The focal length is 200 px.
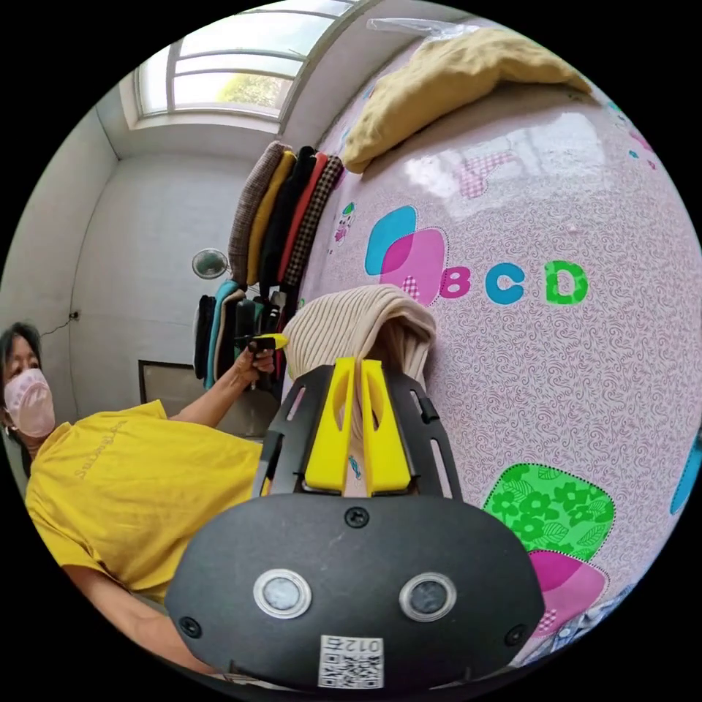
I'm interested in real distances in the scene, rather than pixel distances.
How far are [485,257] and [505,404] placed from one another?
17.6cm

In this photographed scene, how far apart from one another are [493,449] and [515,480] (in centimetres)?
4.4

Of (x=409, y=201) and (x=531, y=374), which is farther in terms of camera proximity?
(x=409, y=201)

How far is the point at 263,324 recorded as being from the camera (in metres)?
0.957

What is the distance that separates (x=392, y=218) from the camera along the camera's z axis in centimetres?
37.5

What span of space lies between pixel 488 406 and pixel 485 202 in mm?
269

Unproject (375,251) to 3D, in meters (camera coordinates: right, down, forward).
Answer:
(0.055, -0.235, 0.420)

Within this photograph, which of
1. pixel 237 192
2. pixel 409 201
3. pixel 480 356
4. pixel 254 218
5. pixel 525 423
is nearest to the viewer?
pixel 525 423

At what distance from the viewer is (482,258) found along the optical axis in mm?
208

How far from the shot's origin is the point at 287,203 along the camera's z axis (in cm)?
70.5

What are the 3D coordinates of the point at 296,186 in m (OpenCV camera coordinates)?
(-0.229, -0.719, 0.670)

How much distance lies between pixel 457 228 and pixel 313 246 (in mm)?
725

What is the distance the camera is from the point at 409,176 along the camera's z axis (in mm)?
329

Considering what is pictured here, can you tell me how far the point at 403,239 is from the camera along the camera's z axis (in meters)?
0.343

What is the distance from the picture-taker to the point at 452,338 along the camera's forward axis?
246mm

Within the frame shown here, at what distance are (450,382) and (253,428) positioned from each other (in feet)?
10.284

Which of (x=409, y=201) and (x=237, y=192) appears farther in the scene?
(x=237, y=192)

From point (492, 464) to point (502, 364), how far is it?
111 mm

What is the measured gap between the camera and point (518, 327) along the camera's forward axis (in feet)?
0.565

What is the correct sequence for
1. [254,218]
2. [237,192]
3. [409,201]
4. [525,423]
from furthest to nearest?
[237,192] → [254,218] → [409,201] → [525,423]

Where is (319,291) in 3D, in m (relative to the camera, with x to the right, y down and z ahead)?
(-0.110, -0.230, 0.687)

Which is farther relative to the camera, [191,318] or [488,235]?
[191,318]

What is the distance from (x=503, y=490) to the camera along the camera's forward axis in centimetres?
15.6
